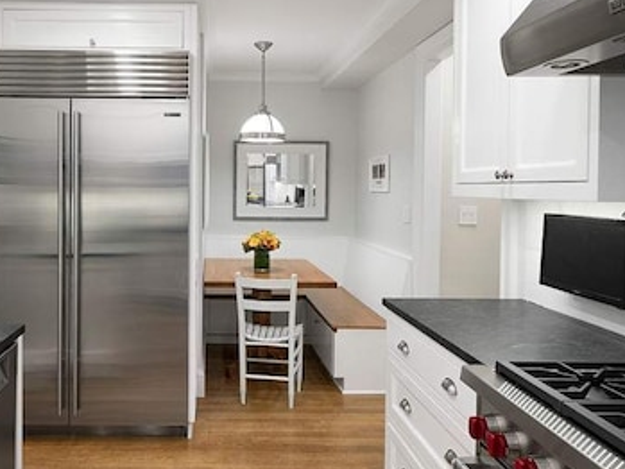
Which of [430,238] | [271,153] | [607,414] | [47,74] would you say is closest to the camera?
[607,414]

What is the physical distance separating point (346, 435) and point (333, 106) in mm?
3546

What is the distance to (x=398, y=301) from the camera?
8.99ft

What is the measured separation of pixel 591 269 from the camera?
90.4 inches

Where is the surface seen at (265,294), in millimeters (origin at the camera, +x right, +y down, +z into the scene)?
(-350, 434, 4708)

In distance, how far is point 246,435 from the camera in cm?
366

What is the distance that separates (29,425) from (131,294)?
91 centimetres

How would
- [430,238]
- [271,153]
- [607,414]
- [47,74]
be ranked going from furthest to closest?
[271,153] → [430,238] → [47,74] → [607,414]

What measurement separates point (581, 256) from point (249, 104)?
4329 millimetres

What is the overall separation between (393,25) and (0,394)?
120 inches

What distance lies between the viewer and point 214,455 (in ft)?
11.1

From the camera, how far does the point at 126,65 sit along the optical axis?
10.8 ft

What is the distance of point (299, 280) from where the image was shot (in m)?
4.47

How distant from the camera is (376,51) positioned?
183 inches

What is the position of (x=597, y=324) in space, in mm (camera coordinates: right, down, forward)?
(954, 302, 2377)

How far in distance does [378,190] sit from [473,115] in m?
2.96

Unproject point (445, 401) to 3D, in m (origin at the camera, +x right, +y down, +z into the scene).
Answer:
(0.42, 0.54, 2.19)

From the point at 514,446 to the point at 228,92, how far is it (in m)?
5.07

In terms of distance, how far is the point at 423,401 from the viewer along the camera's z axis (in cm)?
240

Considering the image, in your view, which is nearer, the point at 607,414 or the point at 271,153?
the point at 607,414

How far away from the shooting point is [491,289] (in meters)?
5.07

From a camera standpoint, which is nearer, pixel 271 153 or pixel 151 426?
pixel 151 426

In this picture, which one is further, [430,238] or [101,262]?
[430,238]
